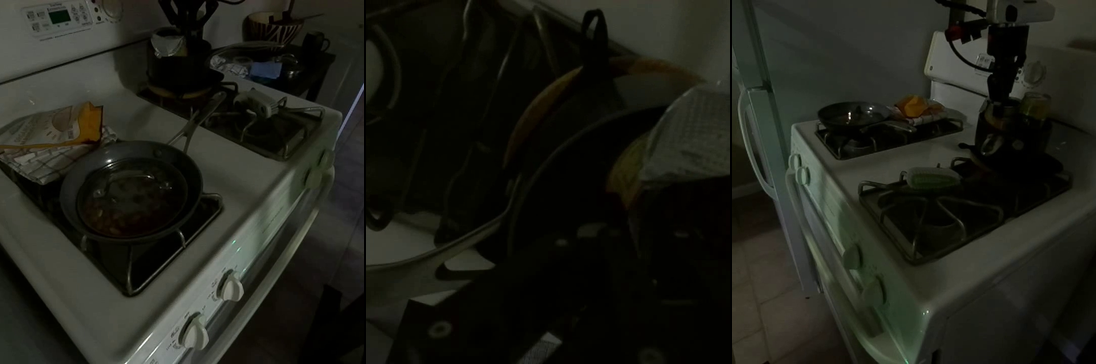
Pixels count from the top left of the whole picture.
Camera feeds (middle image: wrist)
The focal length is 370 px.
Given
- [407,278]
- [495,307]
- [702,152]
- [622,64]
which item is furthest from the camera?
[622,64]

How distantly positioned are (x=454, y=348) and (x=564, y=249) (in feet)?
0.154

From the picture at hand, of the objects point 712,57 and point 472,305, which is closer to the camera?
point 472,305

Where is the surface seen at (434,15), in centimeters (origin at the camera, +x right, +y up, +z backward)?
(-8.6, 12.6, -28.4)

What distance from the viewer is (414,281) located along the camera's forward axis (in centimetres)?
19.1

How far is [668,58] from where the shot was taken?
290 millimetres

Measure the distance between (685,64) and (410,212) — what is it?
0.270m

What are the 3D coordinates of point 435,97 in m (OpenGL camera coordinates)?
(-0.090, 0.068, -0.301)

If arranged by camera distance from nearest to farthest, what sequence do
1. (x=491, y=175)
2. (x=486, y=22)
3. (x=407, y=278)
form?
(x=407, y=278) → (x=486, y=22) → (x=491, y=175)

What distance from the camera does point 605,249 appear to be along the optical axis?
118mm

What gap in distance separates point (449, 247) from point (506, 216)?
33 mm

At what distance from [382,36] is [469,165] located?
118mm

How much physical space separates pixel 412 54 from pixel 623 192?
0.221 metres

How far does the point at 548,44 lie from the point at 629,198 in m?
0.150

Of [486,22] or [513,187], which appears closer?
[513,187]

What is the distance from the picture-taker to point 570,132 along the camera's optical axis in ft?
0.575

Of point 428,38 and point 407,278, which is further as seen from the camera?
point 428,38

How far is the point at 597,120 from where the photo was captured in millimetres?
170

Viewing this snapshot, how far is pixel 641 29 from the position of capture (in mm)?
281

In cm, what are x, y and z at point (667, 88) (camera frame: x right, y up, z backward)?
(6.2, 4.9, -19.1)

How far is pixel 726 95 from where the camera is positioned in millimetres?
131

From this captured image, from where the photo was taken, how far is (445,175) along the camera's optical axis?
0.328 metres

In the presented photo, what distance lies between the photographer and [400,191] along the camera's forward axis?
1.091 ft
